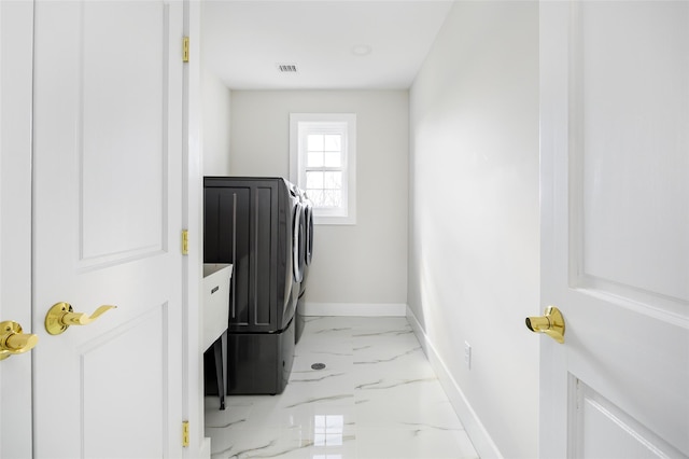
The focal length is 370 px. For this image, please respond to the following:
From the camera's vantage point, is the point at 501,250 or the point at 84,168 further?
the point at 501,250

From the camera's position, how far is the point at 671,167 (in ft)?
1.66

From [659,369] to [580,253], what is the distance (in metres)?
0.23

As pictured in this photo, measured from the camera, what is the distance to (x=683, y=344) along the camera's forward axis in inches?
19.0

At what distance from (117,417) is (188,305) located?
45cm

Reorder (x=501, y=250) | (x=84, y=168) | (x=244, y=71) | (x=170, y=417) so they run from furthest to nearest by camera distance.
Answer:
(x=244, y=71) > (x=501, y=250) > (x=170, y=417) > (x=84, y=168)

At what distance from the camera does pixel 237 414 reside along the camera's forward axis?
2.07 metres

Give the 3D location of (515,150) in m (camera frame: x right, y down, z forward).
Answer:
(0.66, -0.31, 1.44)

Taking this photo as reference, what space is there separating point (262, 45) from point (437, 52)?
136 centimetres

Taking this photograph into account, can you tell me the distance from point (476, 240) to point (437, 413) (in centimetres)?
102

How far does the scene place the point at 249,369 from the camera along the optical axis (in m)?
2.26

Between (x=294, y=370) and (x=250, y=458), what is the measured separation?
943 mm

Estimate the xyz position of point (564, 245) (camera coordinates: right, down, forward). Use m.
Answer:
(0.44, 0.03, 0.73)

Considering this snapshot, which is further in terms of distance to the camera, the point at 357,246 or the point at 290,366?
the point at 357,246

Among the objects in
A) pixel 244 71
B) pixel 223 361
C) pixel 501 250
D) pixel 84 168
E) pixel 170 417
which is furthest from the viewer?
pixel 244 71

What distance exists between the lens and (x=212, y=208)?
2193mm

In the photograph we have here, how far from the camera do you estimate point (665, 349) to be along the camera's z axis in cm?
51

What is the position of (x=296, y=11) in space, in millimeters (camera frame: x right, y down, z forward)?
(-315, -1432, 2436)

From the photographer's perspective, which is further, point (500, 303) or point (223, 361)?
point (223, 361)

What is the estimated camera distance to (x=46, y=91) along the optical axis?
73 centimetres

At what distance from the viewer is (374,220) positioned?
404cm

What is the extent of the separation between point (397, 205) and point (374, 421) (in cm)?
244

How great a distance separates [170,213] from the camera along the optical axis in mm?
1252
